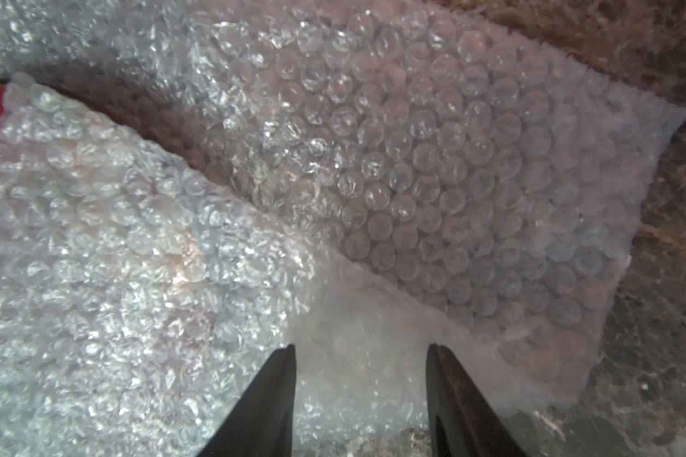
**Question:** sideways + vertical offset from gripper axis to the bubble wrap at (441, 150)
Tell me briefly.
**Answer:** You'd move 3.1 centimetres right and 4.8 centimetres up.

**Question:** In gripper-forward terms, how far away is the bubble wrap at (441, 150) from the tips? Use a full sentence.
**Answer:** Ignoring sideways offset, the bubble wrap at (441, 150) is ahead of the fingertips along the approach axis by 4.9 centimetres.

